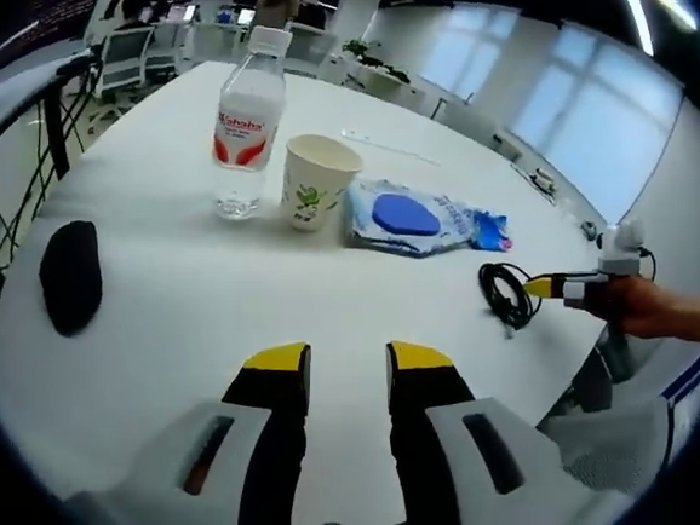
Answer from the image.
**Question:** Is the paper cup more than 0.1 meters in width? Reply YES or NO.
**Answer:** NO

**Question:** hey, quick one: if someone slid the blue disc over to the paper cup, would it be getting closer to the camera or farther from it?
**Answer:** closer

